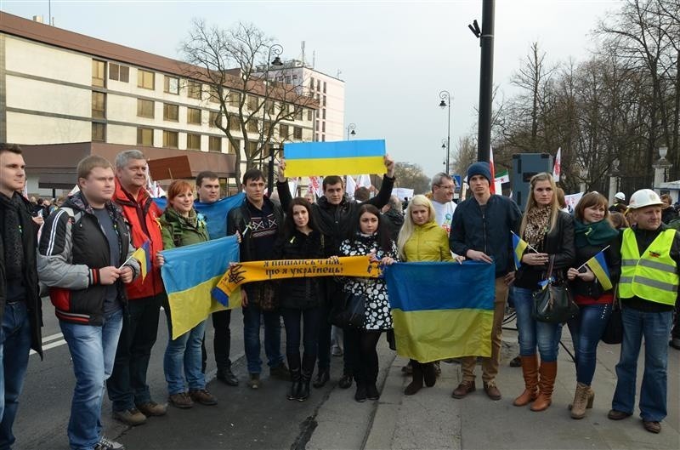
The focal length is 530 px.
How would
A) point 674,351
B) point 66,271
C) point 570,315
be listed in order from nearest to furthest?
point 66,271, point 570,315, point 674,351

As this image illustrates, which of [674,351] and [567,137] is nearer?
[674,351]

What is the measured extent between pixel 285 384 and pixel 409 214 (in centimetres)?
220

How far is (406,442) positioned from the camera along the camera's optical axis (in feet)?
13.2

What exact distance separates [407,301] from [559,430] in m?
1.67

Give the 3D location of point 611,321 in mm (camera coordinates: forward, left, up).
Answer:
(4449, -2299, -820)

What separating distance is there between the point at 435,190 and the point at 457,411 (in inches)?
116

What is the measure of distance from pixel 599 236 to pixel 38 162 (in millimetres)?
48277

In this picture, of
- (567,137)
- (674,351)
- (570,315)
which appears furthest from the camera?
(567,137)

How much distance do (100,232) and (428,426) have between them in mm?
2954

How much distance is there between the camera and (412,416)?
14.8 ft

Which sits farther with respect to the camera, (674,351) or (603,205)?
(674,351)

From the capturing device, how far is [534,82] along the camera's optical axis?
36.0 m

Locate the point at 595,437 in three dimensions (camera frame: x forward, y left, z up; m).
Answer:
(4.09, -1.99, -1.65)

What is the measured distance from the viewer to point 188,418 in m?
4.58

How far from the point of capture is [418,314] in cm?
509

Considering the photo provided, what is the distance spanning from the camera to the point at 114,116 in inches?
2052

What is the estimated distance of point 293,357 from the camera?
16.4 ft

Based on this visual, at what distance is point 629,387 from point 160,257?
4.06 metres

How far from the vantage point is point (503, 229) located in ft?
16.5

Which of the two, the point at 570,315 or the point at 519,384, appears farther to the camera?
the point at 519,384

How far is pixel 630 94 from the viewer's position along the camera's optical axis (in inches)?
1096

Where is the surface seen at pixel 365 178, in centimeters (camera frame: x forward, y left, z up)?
(1623, -80, 144)
